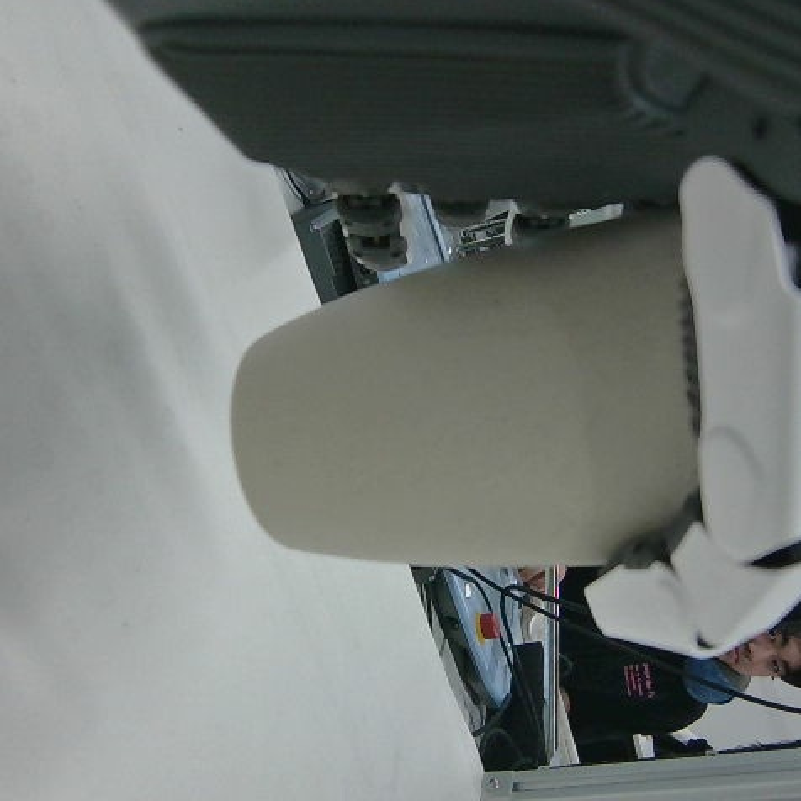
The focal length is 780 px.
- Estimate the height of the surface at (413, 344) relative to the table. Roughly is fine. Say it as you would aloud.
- one hundred forty-eight millimetres
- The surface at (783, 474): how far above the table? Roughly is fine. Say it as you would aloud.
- one hundred ninety-seven millimetres
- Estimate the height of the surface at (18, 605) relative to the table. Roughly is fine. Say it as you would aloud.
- zero millimetres
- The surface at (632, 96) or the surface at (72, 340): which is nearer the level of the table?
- the surface at (72, 340)
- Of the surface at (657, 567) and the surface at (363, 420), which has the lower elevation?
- the surface at (363, 420)
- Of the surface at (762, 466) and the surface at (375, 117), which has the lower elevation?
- the surface at (375, 117)
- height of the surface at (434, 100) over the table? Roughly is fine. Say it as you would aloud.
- one hundred seventy millimetres
